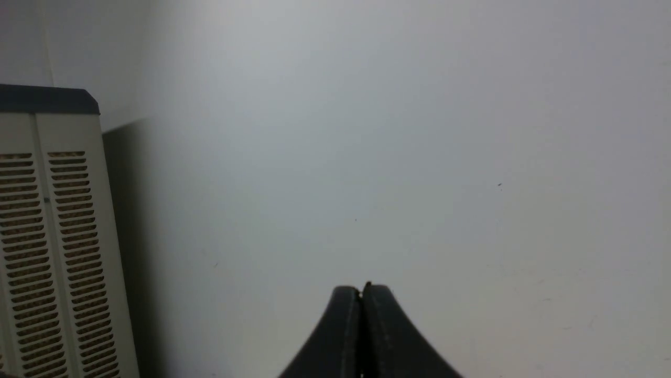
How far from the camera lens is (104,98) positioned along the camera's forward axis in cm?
137.8

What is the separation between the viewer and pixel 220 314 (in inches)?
45.06

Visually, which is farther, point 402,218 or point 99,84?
point 99,84

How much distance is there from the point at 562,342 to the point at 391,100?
43.2 centimetres

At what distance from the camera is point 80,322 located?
115.1 centimetres

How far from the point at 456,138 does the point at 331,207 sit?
0.909 ft

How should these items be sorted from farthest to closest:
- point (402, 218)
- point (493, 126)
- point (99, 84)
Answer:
point (99, 84) → point (402, 218) → point (493, 126)

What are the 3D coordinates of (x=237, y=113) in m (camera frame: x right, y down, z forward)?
(-0.228, -0.178, 1.006)

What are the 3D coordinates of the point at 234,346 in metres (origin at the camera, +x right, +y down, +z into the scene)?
(-0.263, 0.351, 1.126)

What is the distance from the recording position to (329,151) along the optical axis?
85.8cm

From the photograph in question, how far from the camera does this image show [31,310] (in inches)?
41.67

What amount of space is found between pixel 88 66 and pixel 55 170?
1.402ft

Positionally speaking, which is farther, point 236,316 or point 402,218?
point 236,316

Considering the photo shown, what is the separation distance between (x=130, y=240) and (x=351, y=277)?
0.819 meters

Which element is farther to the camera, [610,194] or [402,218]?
[402,218]

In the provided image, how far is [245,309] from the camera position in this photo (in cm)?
107.9

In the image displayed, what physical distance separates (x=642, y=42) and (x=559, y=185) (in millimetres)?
189

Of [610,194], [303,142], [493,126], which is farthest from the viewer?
[303,142]

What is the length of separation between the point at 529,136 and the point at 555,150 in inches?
1.51

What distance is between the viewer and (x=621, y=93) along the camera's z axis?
1.859ft

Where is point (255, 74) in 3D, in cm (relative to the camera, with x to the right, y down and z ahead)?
(-18.1, -24.6, 95.7)

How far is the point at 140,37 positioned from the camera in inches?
47.79

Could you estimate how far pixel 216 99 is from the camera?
3.432 feet
